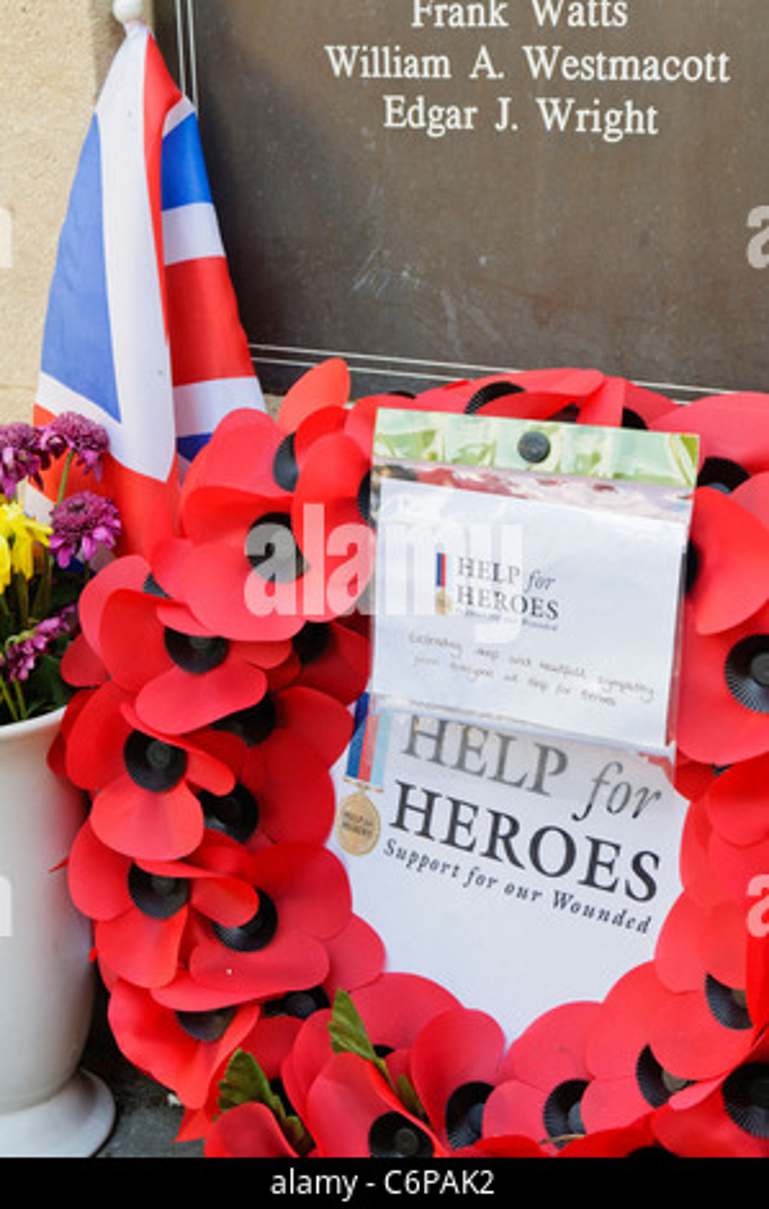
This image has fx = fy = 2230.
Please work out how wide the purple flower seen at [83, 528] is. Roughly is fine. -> Looks like 4 cm.
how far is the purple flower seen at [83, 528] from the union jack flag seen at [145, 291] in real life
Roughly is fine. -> roughly 13 cm
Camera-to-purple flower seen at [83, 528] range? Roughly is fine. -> Roughly 107 cm.
